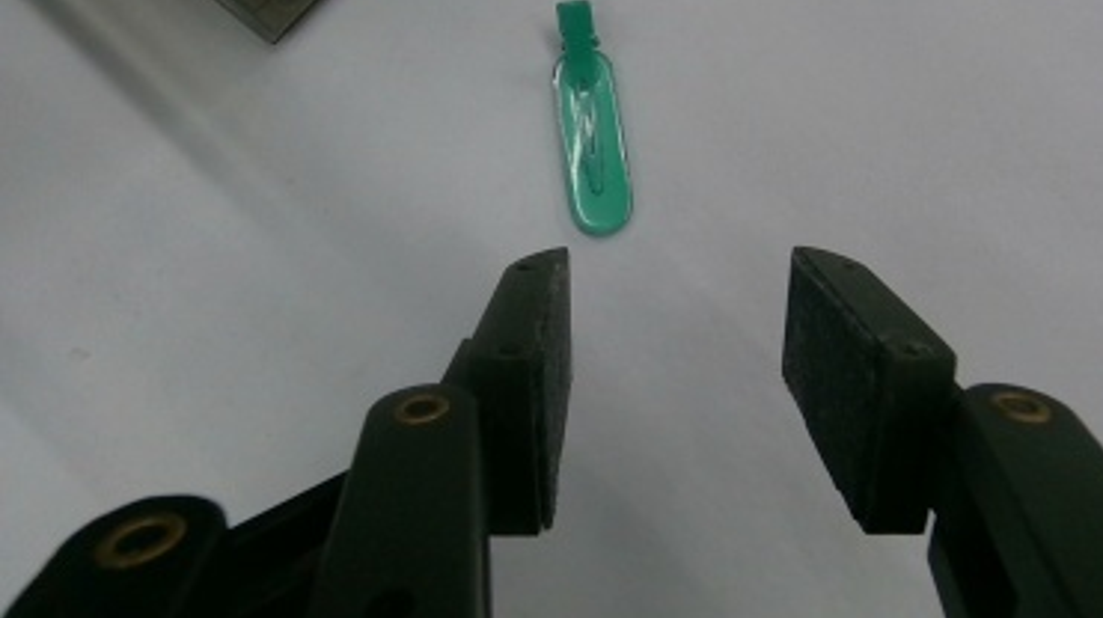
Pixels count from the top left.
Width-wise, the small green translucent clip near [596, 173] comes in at 1.4 cm.
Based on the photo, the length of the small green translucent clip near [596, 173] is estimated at 5.3 cm.
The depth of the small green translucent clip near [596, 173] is 15.3 cm.
